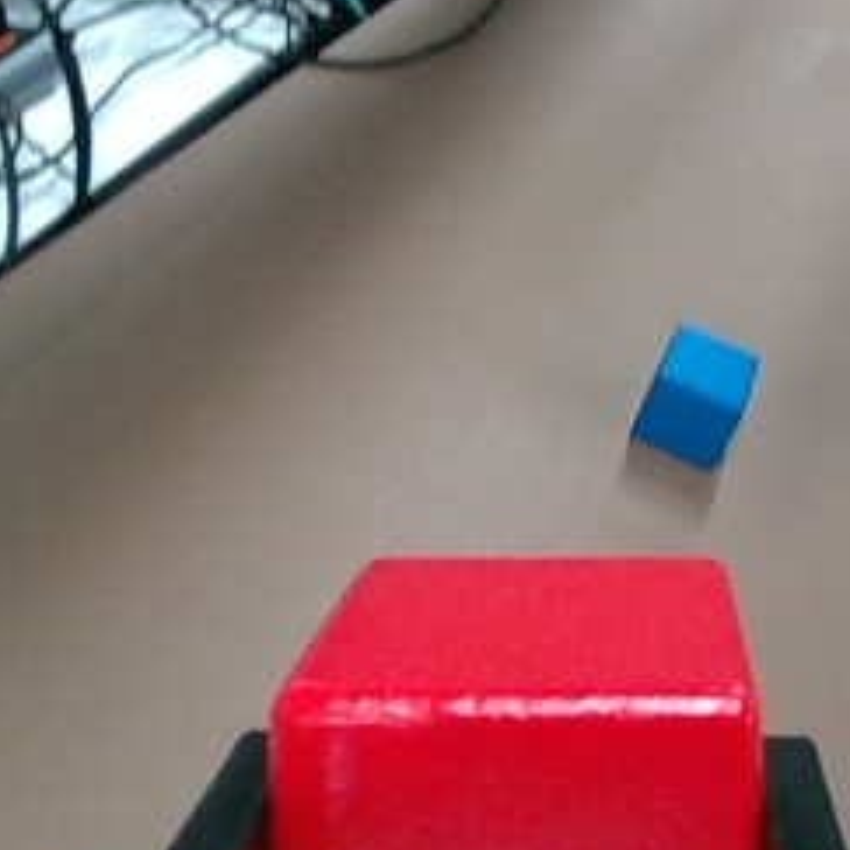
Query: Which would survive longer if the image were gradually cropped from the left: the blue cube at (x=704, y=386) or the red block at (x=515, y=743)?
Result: The blue cube.
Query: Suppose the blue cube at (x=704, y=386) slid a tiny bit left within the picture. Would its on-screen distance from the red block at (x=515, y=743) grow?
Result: No.
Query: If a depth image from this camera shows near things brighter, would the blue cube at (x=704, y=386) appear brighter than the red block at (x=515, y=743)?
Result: No.
